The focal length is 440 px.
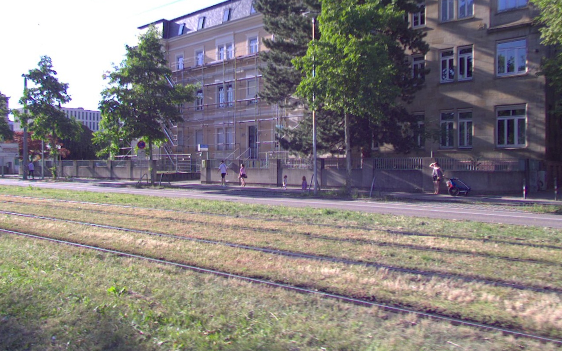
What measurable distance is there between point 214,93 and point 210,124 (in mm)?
3194

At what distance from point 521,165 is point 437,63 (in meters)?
10.8

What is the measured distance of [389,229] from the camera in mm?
9631

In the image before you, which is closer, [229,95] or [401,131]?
[401,131]

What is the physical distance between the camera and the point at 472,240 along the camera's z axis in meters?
7.79

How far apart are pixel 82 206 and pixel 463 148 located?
25.0 m

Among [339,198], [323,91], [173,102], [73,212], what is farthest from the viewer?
[173,102]

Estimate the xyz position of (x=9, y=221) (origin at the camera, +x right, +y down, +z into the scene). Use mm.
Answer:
(-6212, 1030, 9789)

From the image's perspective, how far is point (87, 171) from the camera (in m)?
44.3

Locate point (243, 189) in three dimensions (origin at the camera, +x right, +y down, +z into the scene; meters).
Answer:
(-2.50, 0.91, 28.93)

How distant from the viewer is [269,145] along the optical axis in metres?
40.9

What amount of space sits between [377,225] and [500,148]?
22360 mm

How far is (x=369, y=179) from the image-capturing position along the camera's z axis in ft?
82.0

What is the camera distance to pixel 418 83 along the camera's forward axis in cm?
2799

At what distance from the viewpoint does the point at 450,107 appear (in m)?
30.5

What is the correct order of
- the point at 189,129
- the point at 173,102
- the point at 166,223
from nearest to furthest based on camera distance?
1. the point at 166,223
2. the point at 173,102
3. the point at 189,129

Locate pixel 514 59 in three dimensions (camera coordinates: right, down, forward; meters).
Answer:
(14.56, -7.08, 28.29)

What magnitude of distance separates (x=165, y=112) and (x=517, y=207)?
2148cm

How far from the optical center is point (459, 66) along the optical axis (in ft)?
99.8

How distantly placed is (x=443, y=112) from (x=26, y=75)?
3547 cm

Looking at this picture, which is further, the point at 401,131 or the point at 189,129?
the point at 189,129

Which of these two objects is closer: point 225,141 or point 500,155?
point 500,155

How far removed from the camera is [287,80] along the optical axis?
27.6 metres
